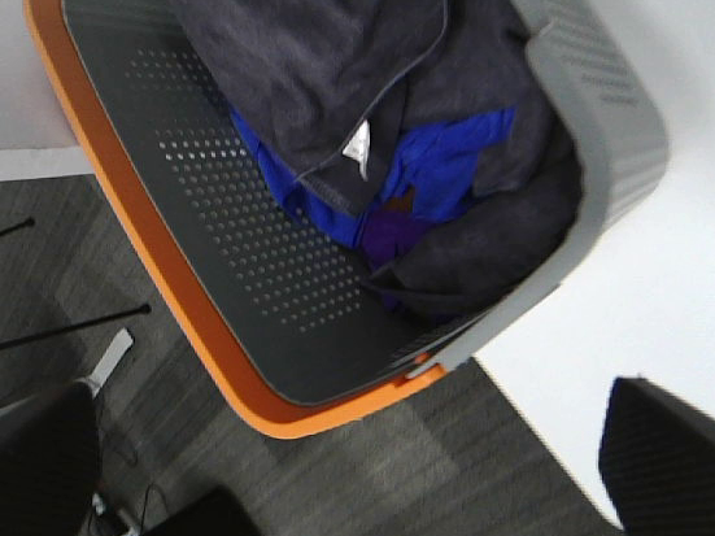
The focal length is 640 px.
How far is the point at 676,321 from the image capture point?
0.413 metres

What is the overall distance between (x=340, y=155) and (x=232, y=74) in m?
0.128

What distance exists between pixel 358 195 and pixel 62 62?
0.207m

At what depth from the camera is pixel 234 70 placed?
1.538ft

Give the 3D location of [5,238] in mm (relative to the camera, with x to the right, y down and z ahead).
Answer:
(-1358, -116, 2479)

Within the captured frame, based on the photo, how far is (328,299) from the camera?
0.455 metres

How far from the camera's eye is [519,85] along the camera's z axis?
36.3 cm

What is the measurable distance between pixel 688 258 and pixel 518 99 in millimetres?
150

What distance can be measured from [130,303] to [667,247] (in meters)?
1.889

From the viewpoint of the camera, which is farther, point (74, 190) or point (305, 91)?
point (74, 190)

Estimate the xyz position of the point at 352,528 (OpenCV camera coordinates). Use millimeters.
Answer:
(-13, 659, 1641)

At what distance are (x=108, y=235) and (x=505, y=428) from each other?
1395 mm

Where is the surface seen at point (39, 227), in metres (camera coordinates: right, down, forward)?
(-1.147, -0.146, 2.314)

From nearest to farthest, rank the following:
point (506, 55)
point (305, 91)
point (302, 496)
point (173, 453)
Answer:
point (506, 55), point (305, 91), point (302, 496), point (173, 453)

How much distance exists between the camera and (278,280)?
0.438 metres

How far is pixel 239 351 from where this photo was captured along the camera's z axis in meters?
0.379

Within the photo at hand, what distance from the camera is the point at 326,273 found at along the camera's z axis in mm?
473

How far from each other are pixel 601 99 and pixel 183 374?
5.936ft

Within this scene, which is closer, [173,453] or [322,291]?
[322,291]

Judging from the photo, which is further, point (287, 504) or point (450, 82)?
point (287, 504)

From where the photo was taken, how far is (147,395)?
6.832 ft

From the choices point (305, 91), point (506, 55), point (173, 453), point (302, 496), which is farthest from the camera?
point (173, 453)

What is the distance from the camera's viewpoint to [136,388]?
2.111 metres
